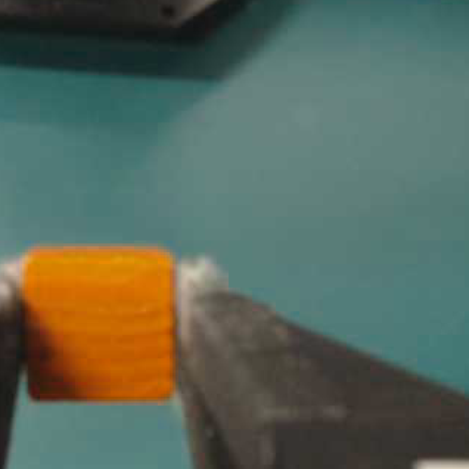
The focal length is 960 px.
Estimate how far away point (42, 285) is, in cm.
14.6
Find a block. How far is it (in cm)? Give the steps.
Location: (99, 322)
Edges: (98, 247), (98, 401)
Apparent span = 401 − 247 = 154 px
True span ≈ 2.4 cm
Distance = focal length × true span / apparent span = 960 × 2.4 / 154 = 15.0 cm
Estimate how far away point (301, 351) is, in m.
0.108
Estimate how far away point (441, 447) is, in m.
0.082
